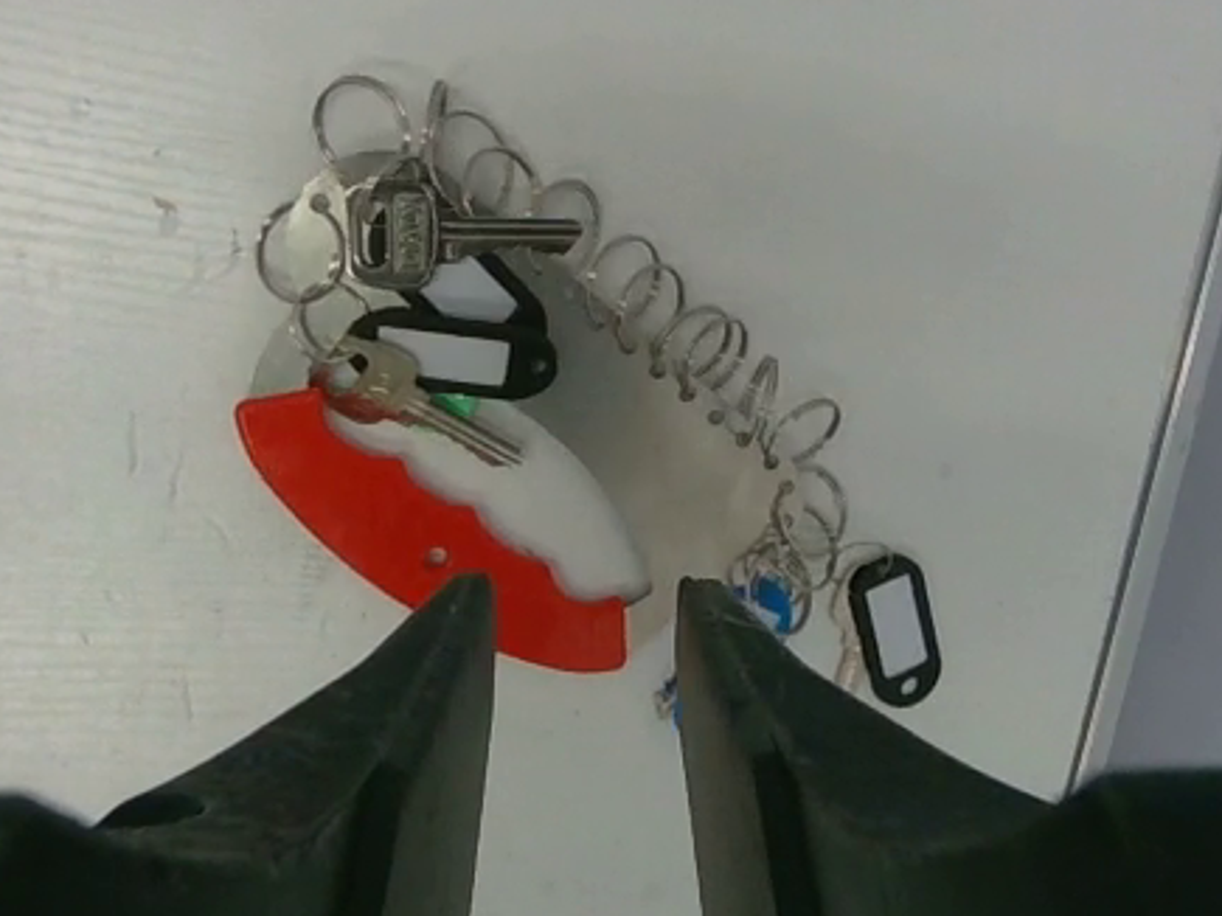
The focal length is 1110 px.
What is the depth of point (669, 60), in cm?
26.6
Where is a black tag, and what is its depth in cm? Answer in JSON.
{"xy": [886, 588], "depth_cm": 31.6}
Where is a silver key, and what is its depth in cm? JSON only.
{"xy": [405, 231], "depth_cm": 25.7}
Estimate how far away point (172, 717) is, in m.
0.273
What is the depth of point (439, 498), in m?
0.276
